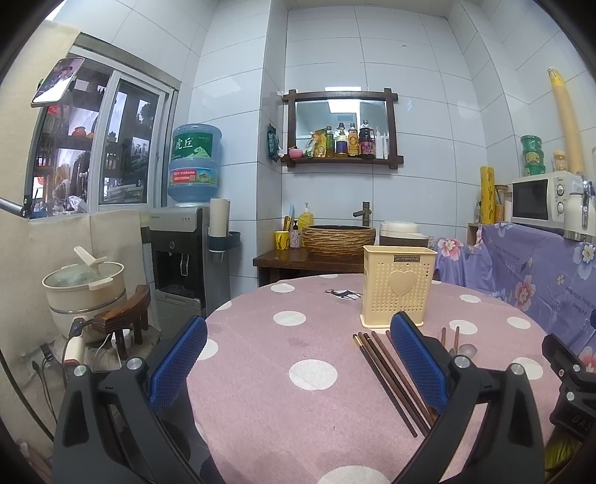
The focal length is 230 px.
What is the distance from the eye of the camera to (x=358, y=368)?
294 mm

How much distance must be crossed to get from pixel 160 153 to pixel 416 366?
4.436 feet

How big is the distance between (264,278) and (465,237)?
1.324 meters

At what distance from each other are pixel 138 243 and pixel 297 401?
1.036 meters

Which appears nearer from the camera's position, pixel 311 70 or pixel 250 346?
pixel 250 346

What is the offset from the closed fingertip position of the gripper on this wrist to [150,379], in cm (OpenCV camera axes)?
(-5.0, 0.9, -7.4)

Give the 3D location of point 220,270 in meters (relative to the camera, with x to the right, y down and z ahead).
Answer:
(-0.391, 0.104, 1.103)

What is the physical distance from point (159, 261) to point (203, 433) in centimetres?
100.2

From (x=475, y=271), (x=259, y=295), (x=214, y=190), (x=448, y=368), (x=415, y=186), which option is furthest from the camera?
(x=415, y=186)

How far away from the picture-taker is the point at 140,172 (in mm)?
932

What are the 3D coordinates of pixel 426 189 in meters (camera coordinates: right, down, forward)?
(0.818, -0.388, 1.263)

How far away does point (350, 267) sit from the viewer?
984 millimetres

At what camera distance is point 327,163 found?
1.382 metres

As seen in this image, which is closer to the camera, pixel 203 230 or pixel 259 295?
pixel 259 295

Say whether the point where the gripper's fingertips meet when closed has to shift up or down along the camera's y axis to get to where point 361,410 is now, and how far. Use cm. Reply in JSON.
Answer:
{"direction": "down", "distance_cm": 15.1}

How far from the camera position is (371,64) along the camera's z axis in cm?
117.3

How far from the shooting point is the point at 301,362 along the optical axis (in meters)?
0.316

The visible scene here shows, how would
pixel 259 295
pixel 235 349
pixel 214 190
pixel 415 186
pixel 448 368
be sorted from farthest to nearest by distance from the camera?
pixel 415 186, pixel 214 190, pixel 259 295, pixel 235 349, pixel 448 368

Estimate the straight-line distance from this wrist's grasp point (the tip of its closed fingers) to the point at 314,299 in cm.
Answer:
45.9

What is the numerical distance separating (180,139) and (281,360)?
3.360 feet

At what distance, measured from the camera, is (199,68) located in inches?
41.41

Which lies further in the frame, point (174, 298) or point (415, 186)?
point (415, 186)

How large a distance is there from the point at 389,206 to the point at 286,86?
1.117 meters

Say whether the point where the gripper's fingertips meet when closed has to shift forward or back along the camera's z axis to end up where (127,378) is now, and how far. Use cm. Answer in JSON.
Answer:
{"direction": "back", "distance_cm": 8.0}

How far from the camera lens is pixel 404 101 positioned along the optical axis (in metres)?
1.183

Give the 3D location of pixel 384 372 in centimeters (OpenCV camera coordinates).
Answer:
(12.4, 17.6, 27.9)

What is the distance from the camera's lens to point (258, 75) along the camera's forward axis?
987 millimetres
